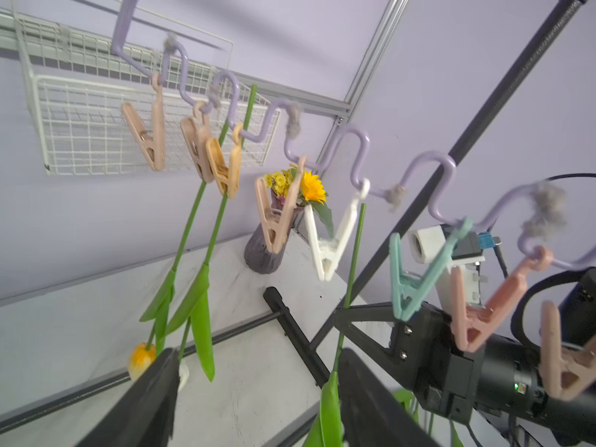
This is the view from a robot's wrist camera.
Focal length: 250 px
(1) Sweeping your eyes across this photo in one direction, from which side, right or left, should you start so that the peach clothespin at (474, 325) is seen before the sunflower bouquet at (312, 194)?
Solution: right
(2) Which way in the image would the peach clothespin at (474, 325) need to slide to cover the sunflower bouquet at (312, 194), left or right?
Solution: left
